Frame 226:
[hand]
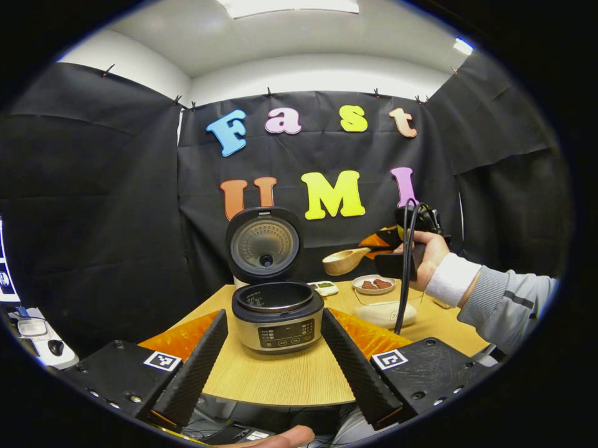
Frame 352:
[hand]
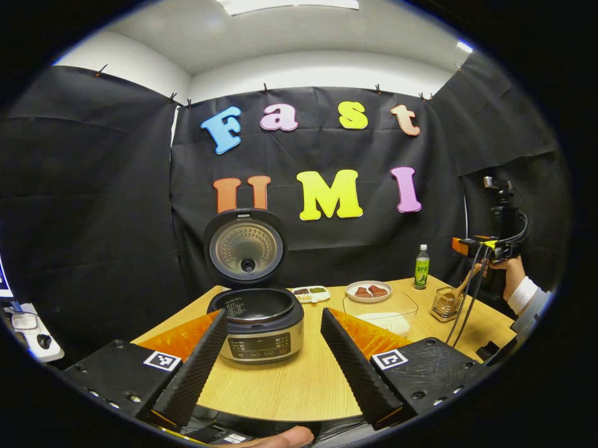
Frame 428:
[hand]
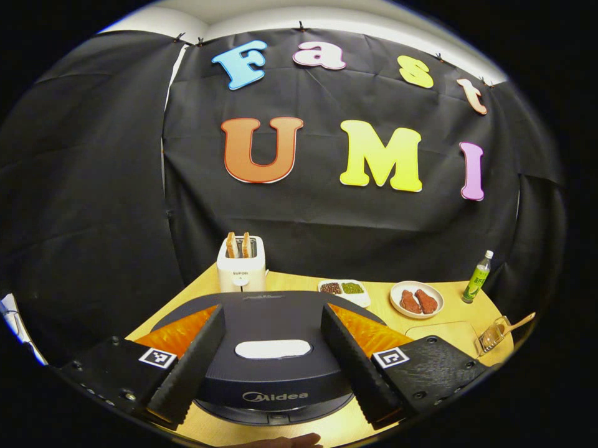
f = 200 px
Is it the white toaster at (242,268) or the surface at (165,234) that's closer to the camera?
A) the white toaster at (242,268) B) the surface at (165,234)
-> A) the white toaster at (242,268)
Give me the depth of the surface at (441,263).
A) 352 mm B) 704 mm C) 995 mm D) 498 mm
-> B) 704 mm
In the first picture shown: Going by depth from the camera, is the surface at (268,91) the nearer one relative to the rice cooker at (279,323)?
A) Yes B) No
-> B) No
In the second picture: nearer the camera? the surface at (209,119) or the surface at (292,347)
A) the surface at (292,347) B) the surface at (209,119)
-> A) the surface at (292,347)
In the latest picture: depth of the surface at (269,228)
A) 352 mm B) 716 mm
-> B) 716 mm
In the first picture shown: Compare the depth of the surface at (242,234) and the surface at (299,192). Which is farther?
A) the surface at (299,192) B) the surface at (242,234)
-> A) the surface at (299,192)
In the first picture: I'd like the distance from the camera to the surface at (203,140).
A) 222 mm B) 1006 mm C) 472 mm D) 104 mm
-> B) 1006 mm
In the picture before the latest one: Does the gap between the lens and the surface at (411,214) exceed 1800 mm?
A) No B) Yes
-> A) No
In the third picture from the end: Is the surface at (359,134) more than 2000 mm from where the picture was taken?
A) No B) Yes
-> A) No
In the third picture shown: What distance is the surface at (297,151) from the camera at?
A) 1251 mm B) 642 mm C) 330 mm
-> B) 642 mm
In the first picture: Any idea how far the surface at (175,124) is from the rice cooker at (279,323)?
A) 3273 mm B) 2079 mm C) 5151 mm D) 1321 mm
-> D) 1321 mm
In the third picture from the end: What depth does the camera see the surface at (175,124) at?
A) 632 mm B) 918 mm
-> B) 918 mm
